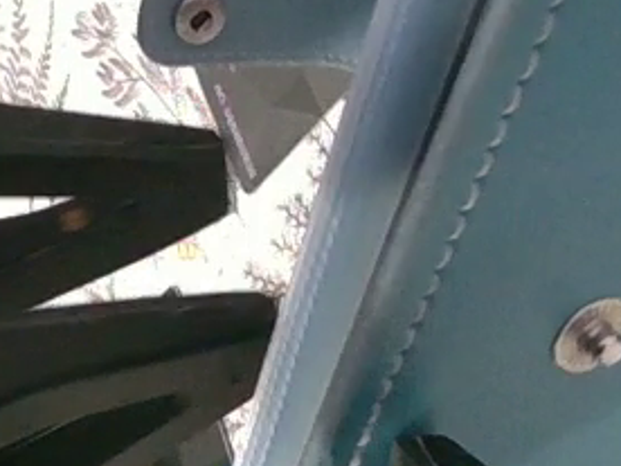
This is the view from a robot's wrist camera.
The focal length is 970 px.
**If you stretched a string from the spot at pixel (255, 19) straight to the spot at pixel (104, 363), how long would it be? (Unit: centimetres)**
Around 8.6 cm, point to point.

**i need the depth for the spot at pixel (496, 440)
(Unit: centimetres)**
Around 10.7 cm.

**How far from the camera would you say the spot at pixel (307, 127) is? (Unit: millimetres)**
215 mm or so.

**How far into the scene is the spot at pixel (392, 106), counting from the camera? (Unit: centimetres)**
It's roughly 8.9 cm from the lens.

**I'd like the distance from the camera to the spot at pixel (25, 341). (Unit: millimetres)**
Estimated at 107 mm.

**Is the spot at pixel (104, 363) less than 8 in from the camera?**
Yep.

